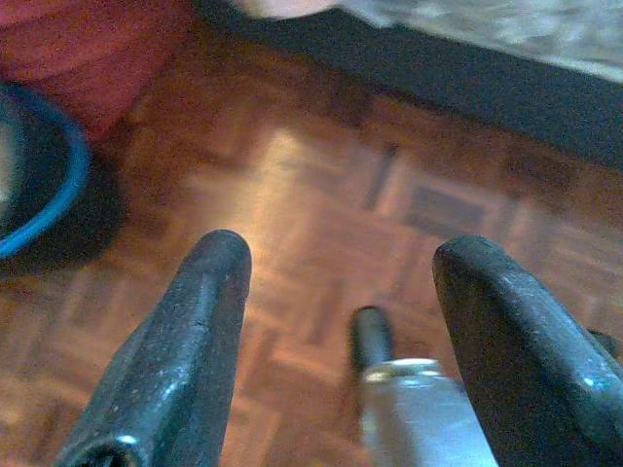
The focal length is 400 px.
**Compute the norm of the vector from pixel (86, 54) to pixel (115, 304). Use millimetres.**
428

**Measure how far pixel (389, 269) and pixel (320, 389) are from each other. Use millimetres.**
236

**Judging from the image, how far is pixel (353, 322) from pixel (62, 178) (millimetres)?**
486

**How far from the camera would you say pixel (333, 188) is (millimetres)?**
709

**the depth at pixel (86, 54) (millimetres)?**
596

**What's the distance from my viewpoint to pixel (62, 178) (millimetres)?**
522

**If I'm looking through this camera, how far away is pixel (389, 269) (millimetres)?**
684

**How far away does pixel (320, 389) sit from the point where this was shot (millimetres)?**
671

